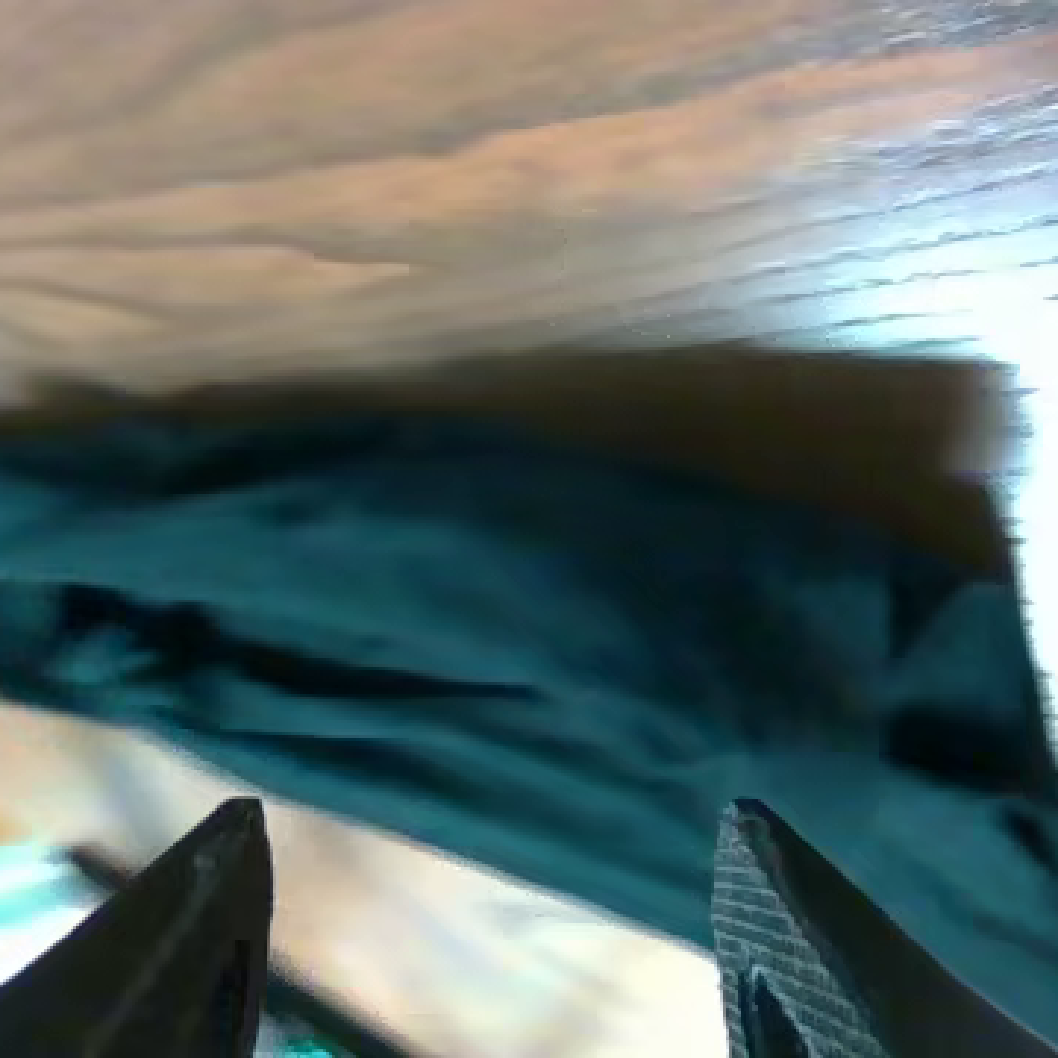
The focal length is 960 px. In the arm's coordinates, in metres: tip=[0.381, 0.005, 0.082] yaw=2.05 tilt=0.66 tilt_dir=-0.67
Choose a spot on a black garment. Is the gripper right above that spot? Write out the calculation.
Black garment: at (512, 645)
Going straight down, the gripper lands at: (769, 525)
Offset right in the image ≈ -0.033 m
Offset up in the image ≈ -0.030 m
Image right, in the arm's axes = (cos(yaw), sin(yaw)) = (cos(2.05), sin(2.05)) = (-0.461, 0.887)
Image up, in the arm's axes = (-sin(yaw), cos(yaw)) = (-0.887, -0.461)
Move = offset right × image right + offset up × image up = -0.033 × (-0.461, 0.887) + (-0.030) × (-0.887, -0.461) = (0.042, -0.015) m
Target = tip + move = (0.381, 0.005) + (0.042, -0.015) = (0.423, -0.010) m
Distance to move = √(0.042² + (-0.015)²) = 0.045 m
Lined up (within 0.02 m)? 0.045 ≥ 0.02, so no
